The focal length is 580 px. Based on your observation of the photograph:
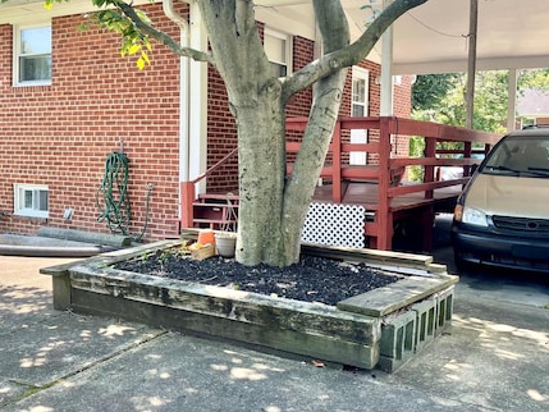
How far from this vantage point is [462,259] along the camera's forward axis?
19.5 ft

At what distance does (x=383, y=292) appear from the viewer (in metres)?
4.06

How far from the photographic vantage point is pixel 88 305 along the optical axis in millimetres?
4795

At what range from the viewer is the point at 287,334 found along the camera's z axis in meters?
3.85

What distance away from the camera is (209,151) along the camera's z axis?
7870mm

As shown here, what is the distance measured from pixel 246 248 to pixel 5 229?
6.30 meters

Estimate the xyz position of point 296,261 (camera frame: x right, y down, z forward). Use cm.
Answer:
(19, 48, 507)

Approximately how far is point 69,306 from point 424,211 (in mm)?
4542

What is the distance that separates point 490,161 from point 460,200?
95 centimetres

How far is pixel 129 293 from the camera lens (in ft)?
14.9

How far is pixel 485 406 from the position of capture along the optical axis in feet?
10.6

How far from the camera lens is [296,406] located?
3.19 meters

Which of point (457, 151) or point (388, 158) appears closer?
point (388, 158)

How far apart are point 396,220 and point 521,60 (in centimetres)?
815

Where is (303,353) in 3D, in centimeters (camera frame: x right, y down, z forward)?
(19, 95, 381)

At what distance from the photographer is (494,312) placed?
200 inches

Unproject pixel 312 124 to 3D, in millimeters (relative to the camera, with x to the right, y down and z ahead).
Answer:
(325, -688, 4849)

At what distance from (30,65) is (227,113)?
3.62 meters

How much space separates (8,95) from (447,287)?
7901 mm

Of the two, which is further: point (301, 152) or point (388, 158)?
point (388, 158)

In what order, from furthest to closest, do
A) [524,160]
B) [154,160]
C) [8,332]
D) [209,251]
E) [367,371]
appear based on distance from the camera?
[154,160] > [524,160] > [209,251] > [8,332] > [367,371]

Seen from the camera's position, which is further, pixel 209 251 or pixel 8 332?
pixel 209 251

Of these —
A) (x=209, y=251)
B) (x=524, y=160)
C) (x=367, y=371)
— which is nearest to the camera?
(x=367, y=371)
